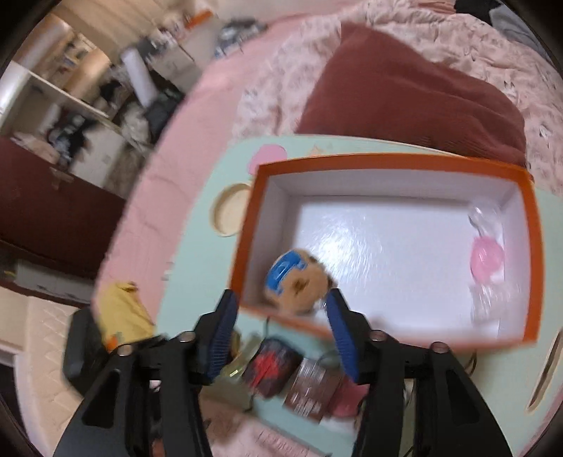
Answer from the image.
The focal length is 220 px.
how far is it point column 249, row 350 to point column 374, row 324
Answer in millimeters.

131 millimeters.

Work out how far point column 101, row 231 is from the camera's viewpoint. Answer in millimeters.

951 millimeters.

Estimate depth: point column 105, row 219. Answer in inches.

39.7 inches.

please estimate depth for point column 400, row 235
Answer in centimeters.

17.5 centimeters.

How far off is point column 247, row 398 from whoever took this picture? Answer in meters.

0.194 meters.

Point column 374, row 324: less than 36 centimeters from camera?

Yes.

